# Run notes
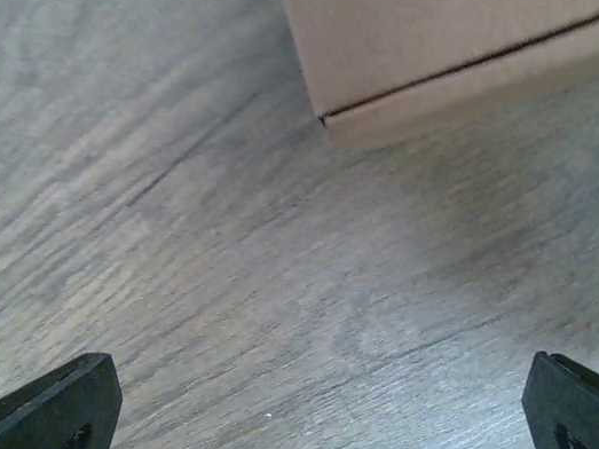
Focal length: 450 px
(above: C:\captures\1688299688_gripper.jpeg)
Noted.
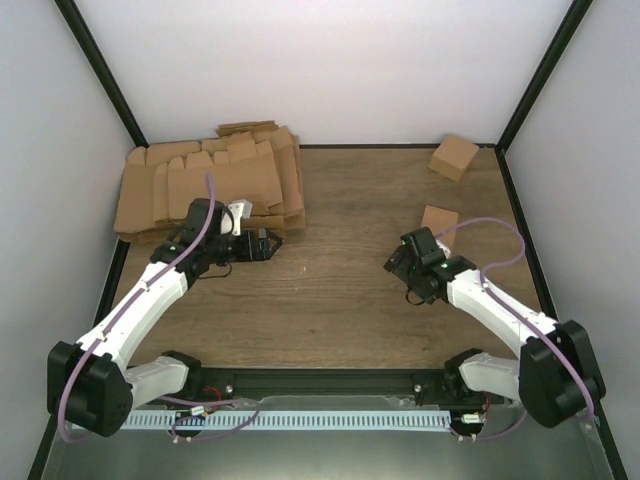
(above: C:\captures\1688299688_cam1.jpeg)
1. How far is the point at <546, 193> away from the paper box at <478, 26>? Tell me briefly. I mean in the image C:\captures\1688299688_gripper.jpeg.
That's roughly 6.5 cm.
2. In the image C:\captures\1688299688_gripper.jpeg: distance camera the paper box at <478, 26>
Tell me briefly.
Around 8.4 cm.
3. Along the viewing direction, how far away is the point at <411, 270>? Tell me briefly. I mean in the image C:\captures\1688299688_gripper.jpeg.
It's 14.6 cm away.
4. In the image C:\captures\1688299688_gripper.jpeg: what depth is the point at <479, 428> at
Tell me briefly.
That's 14.3 cm.
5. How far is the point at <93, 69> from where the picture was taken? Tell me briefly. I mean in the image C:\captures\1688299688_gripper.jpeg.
The camera is 18.8 cm from the point at <93, 69>.
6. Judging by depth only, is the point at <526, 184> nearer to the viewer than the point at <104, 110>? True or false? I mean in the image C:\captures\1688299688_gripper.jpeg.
true
